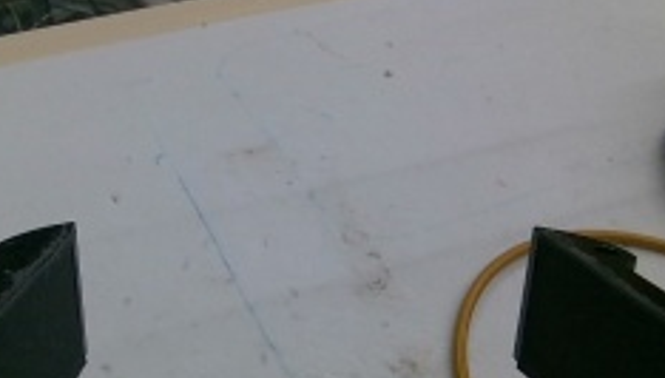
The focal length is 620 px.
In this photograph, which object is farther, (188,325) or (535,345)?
(188,325)

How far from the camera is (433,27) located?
0.43 meters

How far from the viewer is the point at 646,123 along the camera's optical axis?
370mm

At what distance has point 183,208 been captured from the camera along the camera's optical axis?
0.28 metres

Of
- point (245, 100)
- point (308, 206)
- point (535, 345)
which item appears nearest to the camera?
point (535, 345)

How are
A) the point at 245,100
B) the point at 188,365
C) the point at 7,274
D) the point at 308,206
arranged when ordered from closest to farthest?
the point at 7,274 → the point at 188,365 → the point at 308,206 → the point at 245,100

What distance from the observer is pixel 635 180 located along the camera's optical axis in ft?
1.09

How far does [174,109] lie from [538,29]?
0.25 m

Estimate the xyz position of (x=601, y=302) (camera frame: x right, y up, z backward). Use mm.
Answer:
(36, -16, -88)

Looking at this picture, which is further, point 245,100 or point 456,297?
point 245,100

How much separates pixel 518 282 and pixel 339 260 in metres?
0.08

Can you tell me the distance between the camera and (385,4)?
1.459 feet

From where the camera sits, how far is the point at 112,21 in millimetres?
424

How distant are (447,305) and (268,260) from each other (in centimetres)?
7.6

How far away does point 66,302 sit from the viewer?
88 mm

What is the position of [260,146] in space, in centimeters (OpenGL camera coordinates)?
(-3.8, 2.2, -32.0)

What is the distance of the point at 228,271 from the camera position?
25.8 centimetres

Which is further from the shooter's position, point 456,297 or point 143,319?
point 456,297

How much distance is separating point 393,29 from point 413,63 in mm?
41

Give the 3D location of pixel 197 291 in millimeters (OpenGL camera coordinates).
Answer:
(-56, -42, -248)

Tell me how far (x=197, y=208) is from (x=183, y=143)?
0.05m

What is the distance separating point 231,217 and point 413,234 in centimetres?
8.3

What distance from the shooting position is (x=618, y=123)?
14.46 inches
